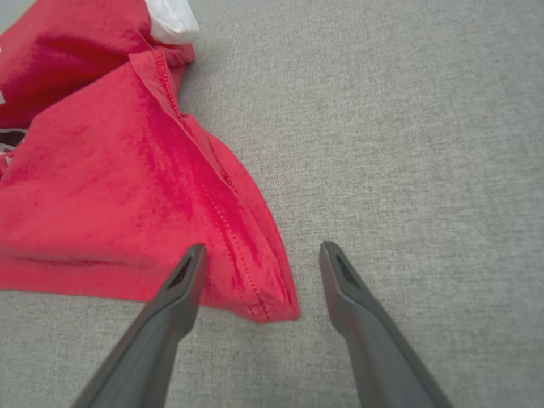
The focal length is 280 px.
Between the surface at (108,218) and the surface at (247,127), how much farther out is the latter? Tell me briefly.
Something like 3.4 cm.
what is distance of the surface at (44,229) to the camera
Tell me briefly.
The camera is 12.2 cm from the surface at (44,229).
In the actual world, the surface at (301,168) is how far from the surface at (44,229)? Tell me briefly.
It comes to 12.1 cm.
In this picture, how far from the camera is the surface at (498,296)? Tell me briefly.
Maybe 8.7 cm.
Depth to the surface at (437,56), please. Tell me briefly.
I'd estimate 14.7 cm.
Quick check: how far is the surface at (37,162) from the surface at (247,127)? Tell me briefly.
The distance is about 10.9 cm.
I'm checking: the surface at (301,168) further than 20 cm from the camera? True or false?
False
